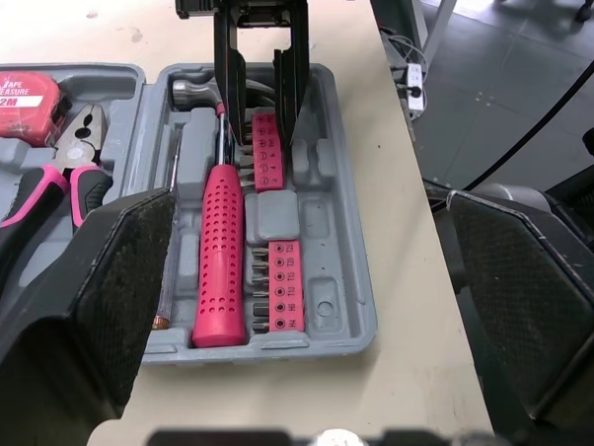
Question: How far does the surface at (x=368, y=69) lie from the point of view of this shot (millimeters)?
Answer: 326 mm

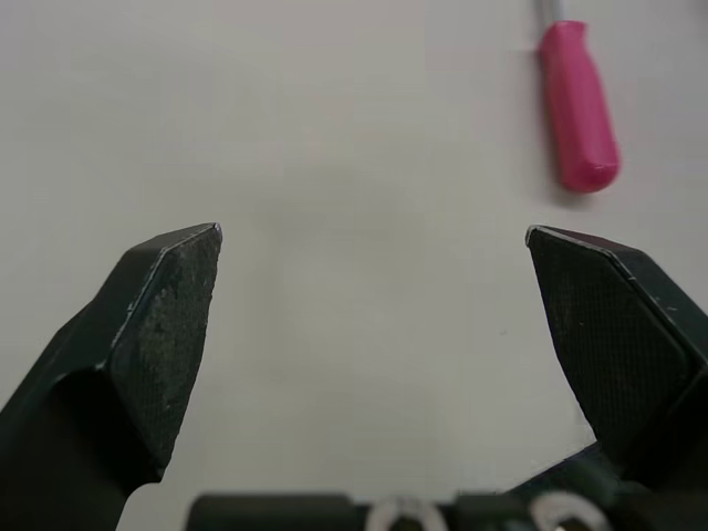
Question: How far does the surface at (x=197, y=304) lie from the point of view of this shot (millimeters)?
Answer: 82 mm

